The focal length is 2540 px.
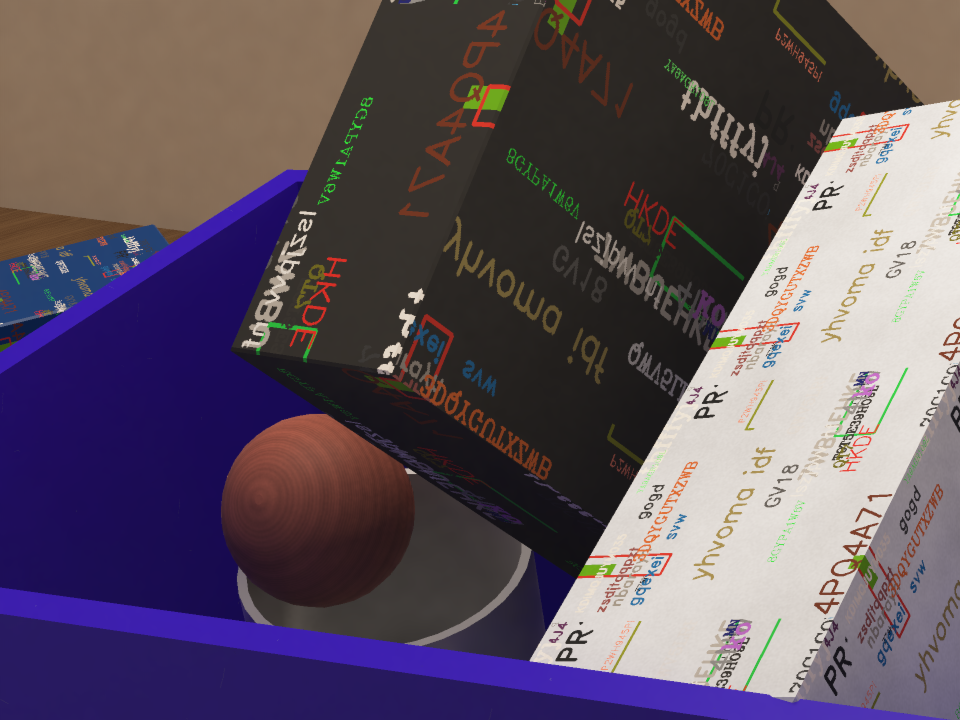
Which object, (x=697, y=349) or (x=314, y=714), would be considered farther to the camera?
(x=697, y=349)

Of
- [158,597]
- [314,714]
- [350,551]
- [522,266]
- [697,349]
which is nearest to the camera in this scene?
[314,714]

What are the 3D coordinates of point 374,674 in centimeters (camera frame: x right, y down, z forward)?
(-2.3, 6.8, 54.9)

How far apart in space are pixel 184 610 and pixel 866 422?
12.95 inches

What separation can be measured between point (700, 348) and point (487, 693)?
192mm

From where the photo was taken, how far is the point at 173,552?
82.6 cm

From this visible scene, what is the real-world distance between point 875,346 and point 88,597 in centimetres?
30.1

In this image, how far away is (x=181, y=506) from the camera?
829 millimetres

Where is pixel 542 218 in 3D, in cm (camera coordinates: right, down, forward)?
(1.6, -3.6, 65.1)

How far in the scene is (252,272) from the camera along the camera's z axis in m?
0.855

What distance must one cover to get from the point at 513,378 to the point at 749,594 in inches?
4.94

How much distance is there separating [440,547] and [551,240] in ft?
0.668

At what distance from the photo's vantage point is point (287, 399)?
0.879 m

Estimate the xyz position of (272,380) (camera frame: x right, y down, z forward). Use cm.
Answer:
(-7.1, 0.7, 87.0)

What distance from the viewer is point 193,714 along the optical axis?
582 millimetres

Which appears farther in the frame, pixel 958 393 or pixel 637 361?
pixel 637 361

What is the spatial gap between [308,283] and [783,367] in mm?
127

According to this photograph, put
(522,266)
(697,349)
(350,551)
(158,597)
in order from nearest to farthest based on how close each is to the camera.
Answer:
(522,266) < (697,349) < (350,551) < (158,597)

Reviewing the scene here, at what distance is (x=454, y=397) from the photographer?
2.081 ft

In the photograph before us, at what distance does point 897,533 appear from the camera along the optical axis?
21.41 inches

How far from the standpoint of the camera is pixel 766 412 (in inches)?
23.33

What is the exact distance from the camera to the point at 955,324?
581 mm
